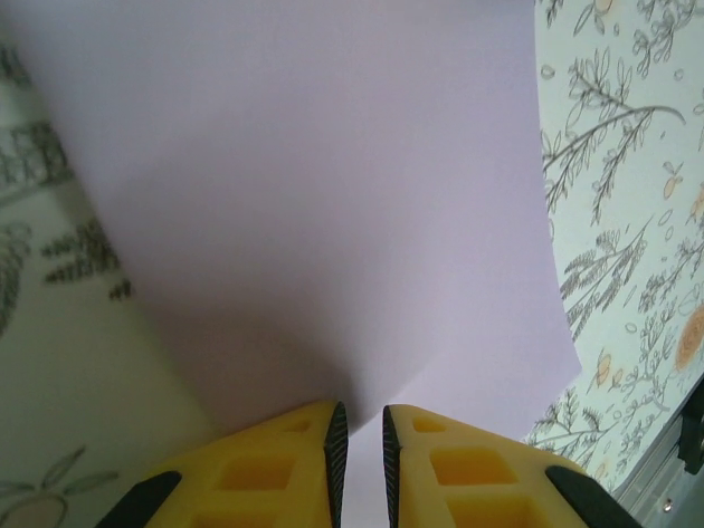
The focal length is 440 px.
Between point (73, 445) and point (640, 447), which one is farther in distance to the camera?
point (640, 447)

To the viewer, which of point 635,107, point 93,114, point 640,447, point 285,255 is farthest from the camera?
point 640,447

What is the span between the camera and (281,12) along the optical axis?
0.06m

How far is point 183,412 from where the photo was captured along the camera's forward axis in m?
0.07

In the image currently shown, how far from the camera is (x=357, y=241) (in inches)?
3.26

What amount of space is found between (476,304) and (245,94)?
0.08m

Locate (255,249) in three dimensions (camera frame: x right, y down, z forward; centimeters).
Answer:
(-1.6, -0.2, 7.1)

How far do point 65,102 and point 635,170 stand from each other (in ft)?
0.53

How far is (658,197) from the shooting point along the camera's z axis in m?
0.16

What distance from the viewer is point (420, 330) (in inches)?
3.98

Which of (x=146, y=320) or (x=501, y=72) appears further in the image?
(x=501, y=72)

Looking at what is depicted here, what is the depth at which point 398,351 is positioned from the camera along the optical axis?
9.8 centimetres

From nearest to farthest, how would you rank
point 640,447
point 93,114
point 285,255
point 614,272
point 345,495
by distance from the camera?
point 93,114, point 285,255, point 345,495, point 614,272, point 640,447

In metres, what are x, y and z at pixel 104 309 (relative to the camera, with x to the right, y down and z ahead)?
(-0.035, 0.007, 0.062)

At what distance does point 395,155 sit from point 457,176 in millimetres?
19

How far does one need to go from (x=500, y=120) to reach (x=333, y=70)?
46 mm

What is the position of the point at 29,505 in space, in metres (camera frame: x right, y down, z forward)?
(-0.047, 0.035, 0.063)

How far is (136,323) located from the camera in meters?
0.07

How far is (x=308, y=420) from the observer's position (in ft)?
0.27

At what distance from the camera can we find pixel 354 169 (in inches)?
3.08

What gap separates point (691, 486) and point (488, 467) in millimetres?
389

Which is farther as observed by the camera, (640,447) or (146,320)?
(640,447)

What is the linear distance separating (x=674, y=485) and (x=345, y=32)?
1.250 ft
